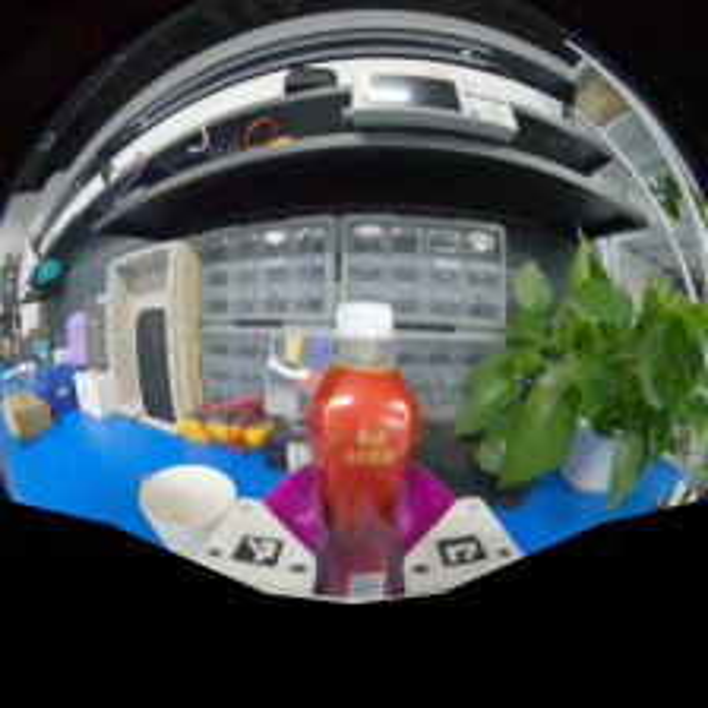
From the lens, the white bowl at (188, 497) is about 8 inches away.
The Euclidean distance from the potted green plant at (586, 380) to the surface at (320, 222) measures 17 inches.
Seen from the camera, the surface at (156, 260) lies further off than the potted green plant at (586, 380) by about 10 inches.
